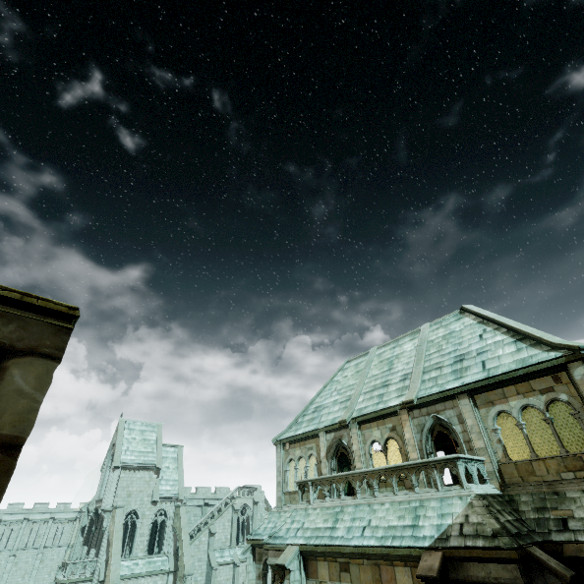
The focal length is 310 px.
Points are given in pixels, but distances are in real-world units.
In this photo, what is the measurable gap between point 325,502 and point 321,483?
34.2 inches

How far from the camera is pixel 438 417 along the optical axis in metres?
14.6

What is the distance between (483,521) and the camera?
9.64m

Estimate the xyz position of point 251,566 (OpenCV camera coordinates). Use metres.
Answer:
(-2.41, 16.53, 18.81)

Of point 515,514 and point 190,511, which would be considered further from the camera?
point 190,511

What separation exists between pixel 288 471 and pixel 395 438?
8.74 metres

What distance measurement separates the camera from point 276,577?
14.7 meters

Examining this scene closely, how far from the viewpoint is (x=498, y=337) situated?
1533cm

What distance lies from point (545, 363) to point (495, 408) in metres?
2.71

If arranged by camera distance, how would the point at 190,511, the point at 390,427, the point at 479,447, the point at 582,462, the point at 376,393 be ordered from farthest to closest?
the point at 190,511 → the point at 376,393 → the point at 390,427 → the point at 479,447 → the point at 582,462

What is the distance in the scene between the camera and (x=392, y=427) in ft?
53.6

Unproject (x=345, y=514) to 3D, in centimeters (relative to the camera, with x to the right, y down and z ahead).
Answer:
(236, 977, 1364)

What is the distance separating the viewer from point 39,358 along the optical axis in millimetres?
1638

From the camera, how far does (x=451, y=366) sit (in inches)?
632

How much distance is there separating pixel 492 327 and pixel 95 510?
4430 centimetres

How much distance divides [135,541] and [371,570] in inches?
1351

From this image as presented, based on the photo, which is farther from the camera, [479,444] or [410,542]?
[479,444]

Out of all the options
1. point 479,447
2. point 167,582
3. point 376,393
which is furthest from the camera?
point 167,582

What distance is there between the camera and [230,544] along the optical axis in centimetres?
4025

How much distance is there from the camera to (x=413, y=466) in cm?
1255

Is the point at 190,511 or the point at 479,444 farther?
the point at 190,511

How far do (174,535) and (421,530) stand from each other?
121 ft

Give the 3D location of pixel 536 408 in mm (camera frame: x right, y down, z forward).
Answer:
(9575, 4593, 12082)
